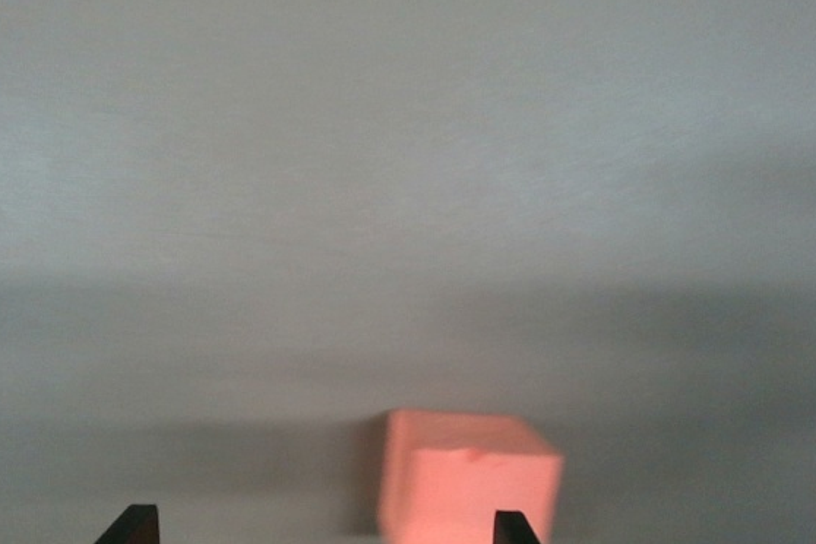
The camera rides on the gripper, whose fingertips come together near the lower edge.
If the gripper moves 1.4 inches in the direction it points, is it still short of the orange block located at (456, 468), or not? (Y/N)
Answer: Y.
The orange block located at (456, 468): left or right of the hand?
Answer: Right.
